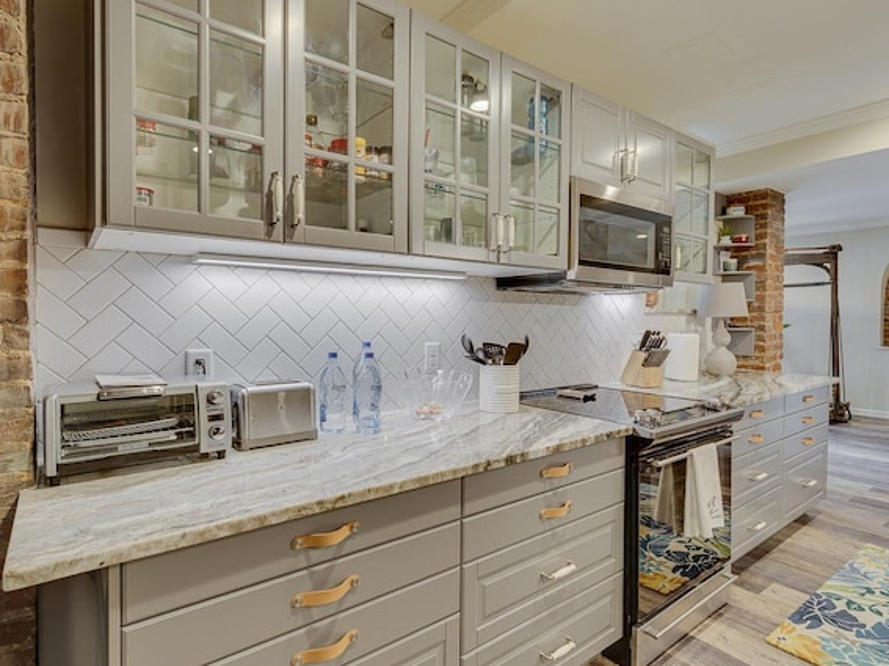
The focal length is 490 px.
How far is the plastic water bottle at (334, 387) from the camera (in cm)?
179.8
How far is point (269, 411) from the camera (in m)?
1.480
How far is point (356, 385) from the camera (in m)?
1.869
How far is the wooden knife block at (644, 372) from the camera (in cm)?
284.8
